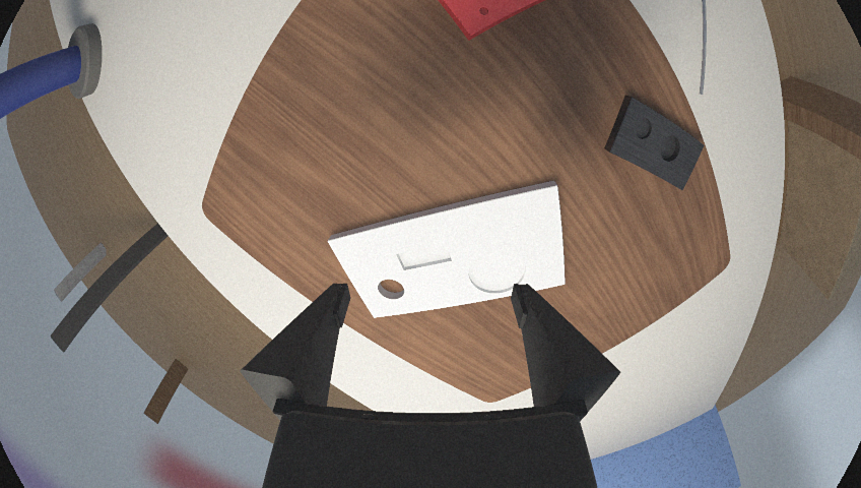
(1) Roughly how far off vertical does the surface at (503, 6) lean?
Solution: ~90 degrees
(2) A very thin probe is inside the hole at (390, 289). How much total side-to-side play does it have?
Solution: ~23 millimeters
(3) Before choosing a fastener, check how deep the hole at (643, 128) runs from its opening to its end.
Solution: ~3 millimeters
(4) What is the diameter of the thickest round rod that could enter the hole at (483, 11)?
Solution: ~4 millimeters
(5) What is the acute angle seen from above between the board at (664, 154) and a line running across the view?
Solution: ~13 degrees
